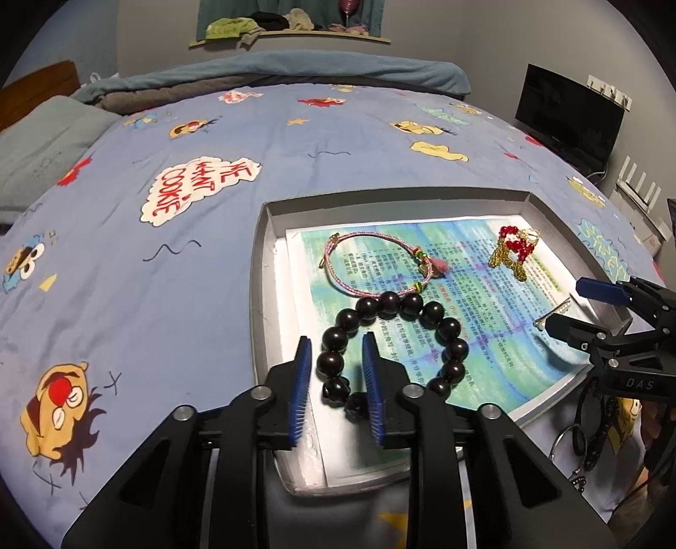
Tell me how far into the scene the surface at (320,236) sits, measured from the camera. Its depth is about 20.9 cm.
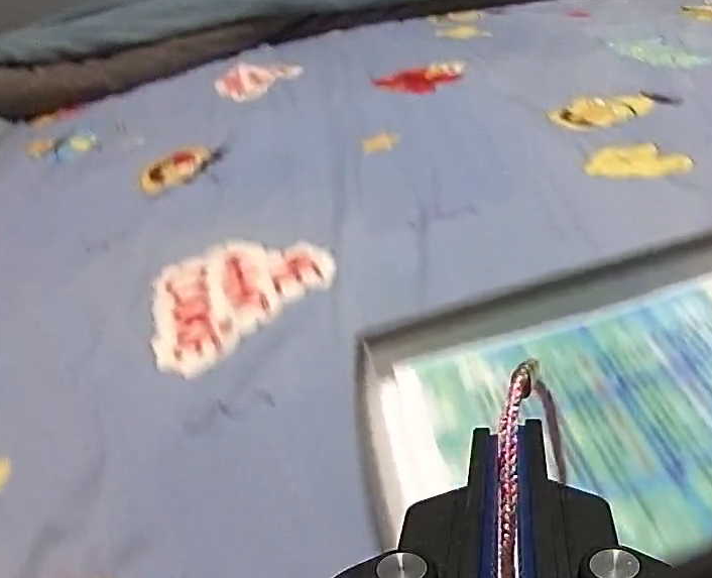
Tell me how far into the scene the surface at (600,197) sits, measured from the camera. Its depth is about 47.2 cm.
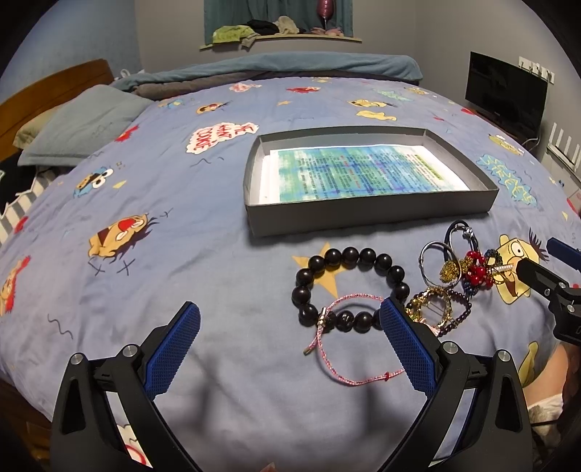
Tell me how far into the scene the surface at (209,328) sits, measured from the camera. Its depth is about 15.3 cm.
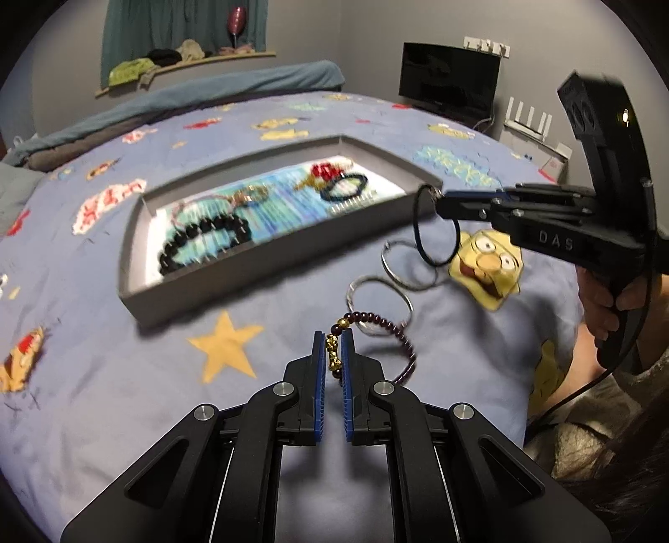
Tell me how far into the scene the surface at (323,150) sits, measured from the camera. Its depth is about 34.0 cm.
